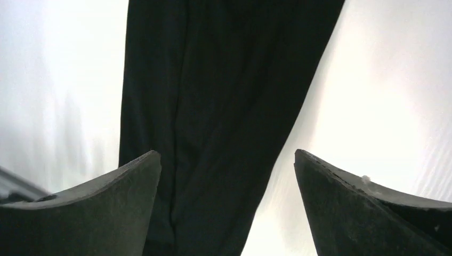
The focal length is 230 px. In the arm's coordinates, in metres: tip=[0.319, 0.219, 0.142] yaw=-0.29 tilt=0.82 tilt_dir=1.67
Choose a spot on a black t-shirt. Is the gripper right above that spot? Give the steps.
Black t-shirt: pixel (224, 80)
Spot straight below the gripper: (267, 130)
Error right in the picture ≈ -0.052 m
Error up in the picture ≈ 0.056 m
Picture right, in the arm's axes = (cos(yaw), sin(yaw)) = (cos(-0.29), sin(-0.29)) = (0.958, -0.286)
Picture up, in the arm's axes = (-sin(yaw), cos(yaw)) = (0.286, 0.958)
Move = error right * picture right + error up * picture up = -0.052 * (0.958, -0.286) + 0.056 * (0.286, 0.958) = (-0.034, 0.069) m
New position = tip + move = (0.319, 0.219) + (-0.034, 0.069) = (0.285, 0.288) m
Length of the move = sqrt((-0.034)^2 + 0.069^2) = 0.077 m
Lined up (within 0.02 m)? 0.077 >= 0.02, so no
